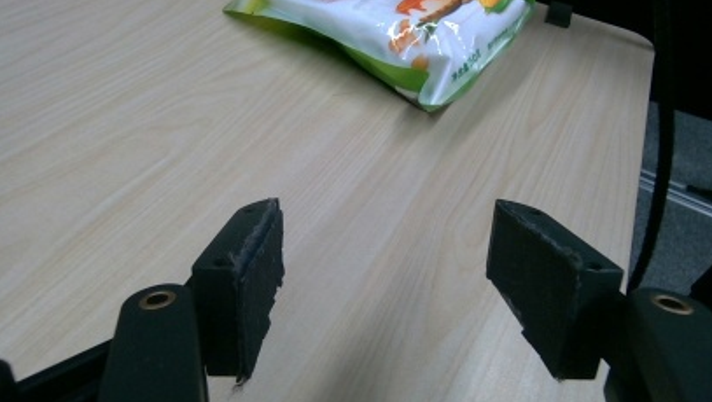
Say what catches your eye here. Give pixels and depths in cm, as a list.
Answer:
- bag (401, 28): 22.8 cm

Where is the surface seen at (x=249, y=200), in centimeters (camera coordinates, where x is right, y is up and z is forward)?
(-5.3, 0.0, 19.0)

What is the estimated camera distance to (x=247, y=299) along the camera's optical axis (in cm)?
7.2

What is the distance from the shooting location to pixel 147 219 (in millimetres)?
178

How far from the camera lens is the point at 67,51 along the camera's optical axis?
25.1cm

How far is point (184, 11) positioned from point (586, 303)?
332mm

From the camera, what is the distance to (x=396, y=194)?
0.659 ft

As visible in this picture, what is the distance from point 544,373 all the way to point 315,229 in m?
0.114

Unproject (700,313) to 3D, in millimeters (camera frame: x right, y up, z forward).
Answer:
(57, -19, 63)

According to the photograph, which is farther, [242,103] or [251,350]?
[242,103]

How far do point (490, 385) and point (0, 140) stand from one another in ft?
0.876

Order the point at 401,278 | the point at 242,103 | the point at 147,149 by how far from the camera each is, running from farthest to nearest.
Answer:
the point at 242,103 → the point at 147,149 → the point at 401,278

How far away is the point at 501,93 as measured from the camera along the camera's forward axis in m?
0.266

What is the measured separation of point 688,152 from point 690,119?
0.200 m

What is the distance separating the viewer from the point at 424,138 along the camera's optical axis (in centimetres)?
23.0

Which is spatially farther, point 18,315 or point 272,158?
point 272,158

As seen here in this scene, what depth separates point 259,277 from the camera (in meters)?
0.079

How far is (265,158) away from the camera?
208 millimetres
